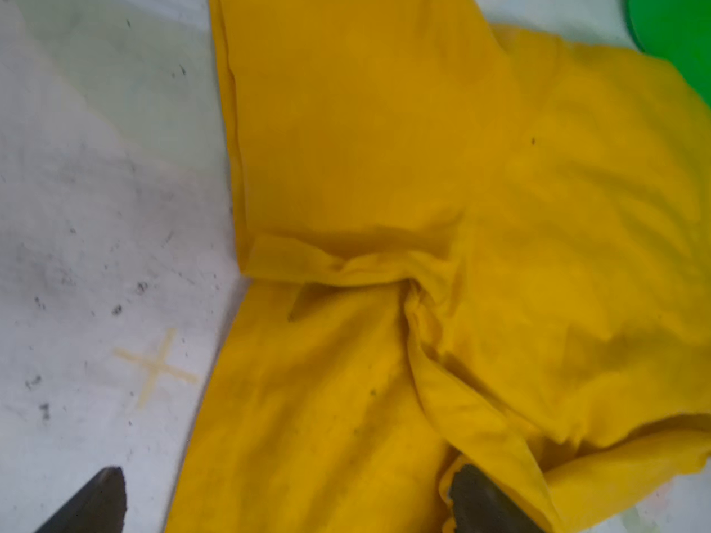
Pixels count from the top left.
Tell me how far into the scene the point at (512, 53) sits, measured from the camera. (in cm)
19 centimeters

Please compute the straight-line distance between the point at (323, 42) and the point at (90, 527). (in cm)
17 centimeters

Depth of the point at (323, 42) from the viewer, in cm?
16 centimeters

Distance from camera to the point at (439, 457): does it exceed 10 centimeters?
Yes

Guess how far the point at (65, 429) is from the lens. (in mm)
121 millimeters

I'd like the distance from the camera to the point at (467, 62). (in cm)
18 centimeters

